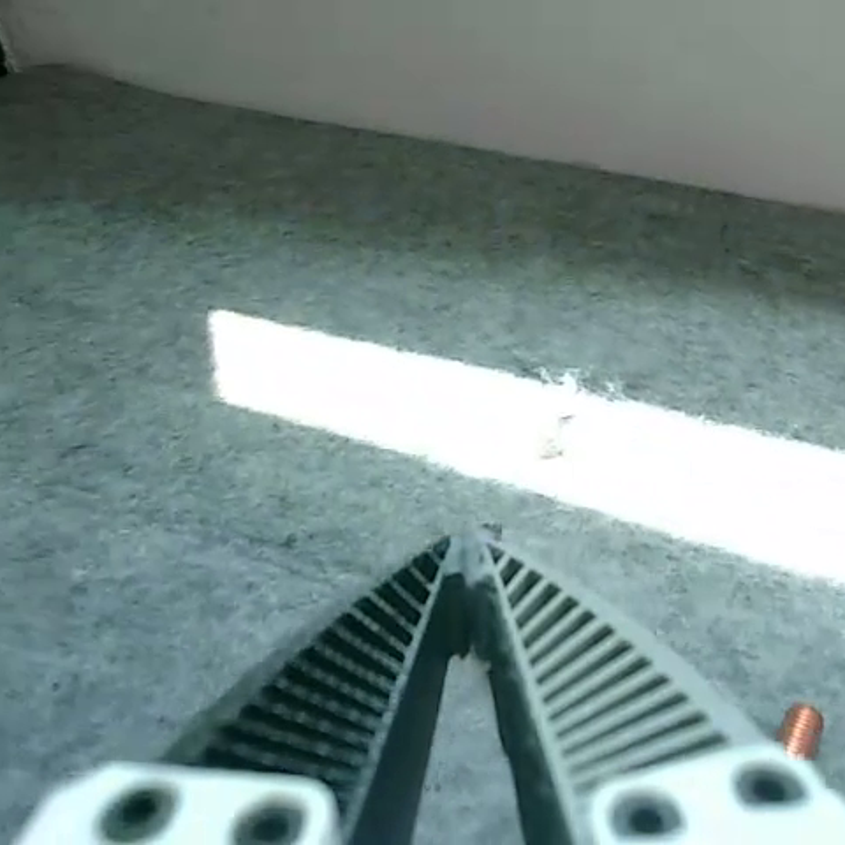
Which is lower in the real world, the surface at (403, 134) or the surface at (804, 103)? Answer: It's the surface at (403, 134).
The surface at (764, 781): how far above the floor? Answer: It's 0.129 m up.
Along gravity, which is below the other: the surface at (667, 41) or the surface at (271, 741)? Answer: The surface at (667, 41) is lower.
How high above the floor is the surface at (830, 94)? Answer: Its height is 0.056 m.
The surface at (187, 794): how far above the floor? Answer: It's 0.129 m up.
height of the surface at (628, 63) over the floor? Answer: Its height is 0.057 m.
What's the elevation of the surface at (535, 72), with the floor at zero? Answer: It's 0.045 m up.
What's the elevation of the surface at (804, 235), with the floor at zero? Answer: It's 0.000 m up.
